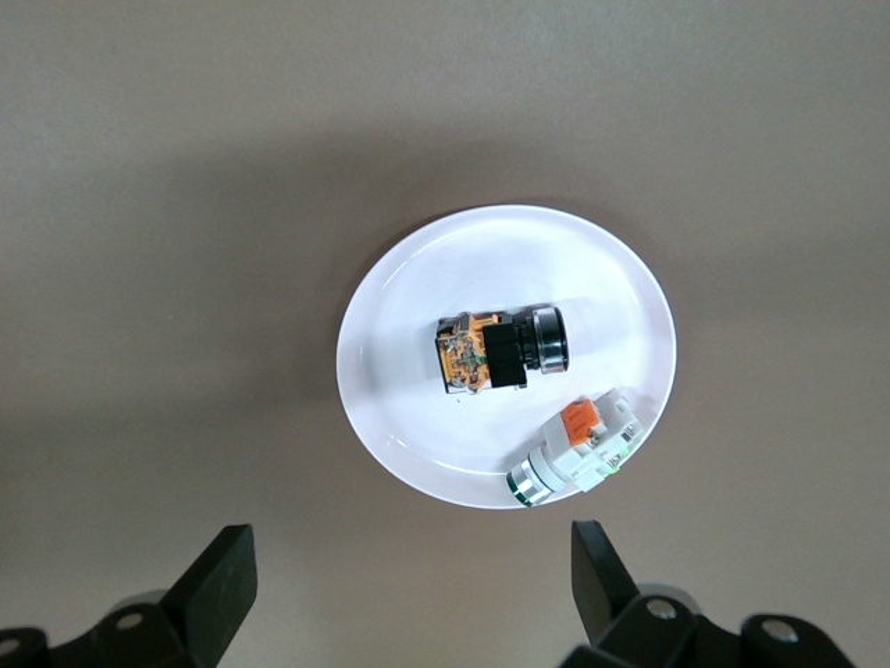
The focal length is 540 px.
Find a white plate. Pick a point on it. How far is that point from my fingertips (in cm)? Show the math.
Where the fingertips would meet: pixel (412, 532), depth ≈ 16.4 cm
White plate: pixel (490, 258), depth ≈ 28.4 cm
Ahead = object depth − fingertip depth = 28.4 − 16.4 = 12.0 cm
Right of the fingertips ≈ 3.3 cm
Down from the fingertips ≈ -10.1 cm
Total distance = √(ahead² + right² + down²) = √(12.0² + 3.3² + (-10.1)²) = 16.0 cm
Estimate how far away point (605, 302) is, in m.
0.29
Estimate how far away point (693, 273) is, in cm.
29.0
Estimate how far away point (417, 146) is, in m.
0.27
